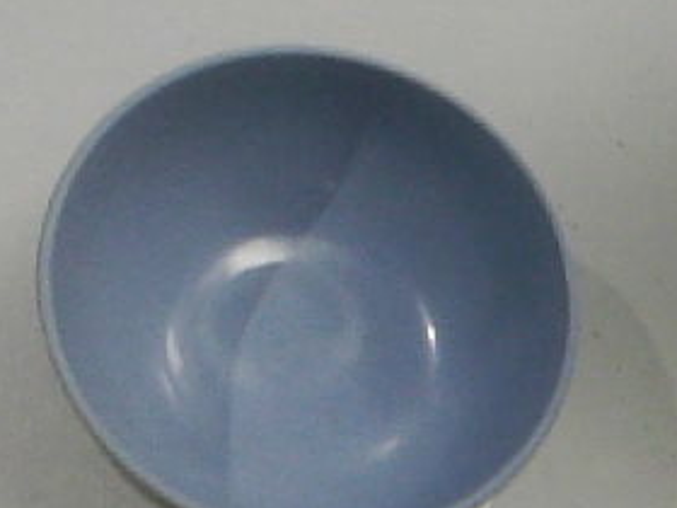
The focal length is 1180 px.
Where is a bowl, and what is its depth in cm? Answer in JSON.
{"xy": [305, 301], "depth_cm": 35.3}
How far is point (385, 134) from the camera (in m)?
0.338
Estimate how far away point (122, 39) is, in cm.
39.3
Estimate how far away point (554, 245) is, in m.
0.318
